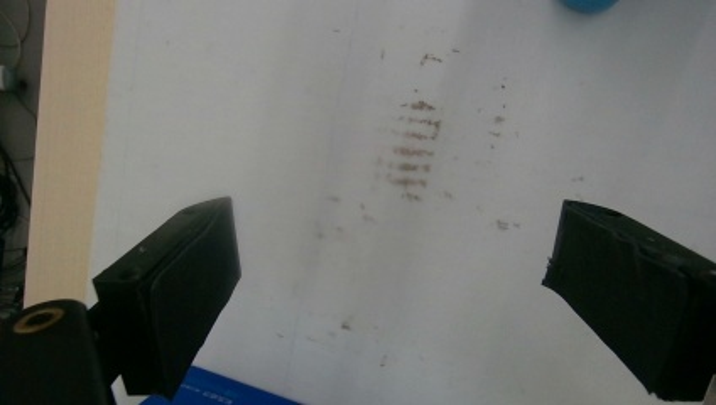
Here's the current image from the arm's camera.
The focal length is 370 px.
Q1. In this picture, how far from the camera is point (370, 215)?
A1. ~11.1 in

Q2. delta depth point (576, 145) vs point (186, 225)?
A2. ~6.6 in

Q3. Find the distance between point (262, 145) and point (186, 225).
A3. ~8.6 in

Q4. Roughly how far is point (370, 215) from point (605, 361) in the actual scene?
A4. ~7.8 in

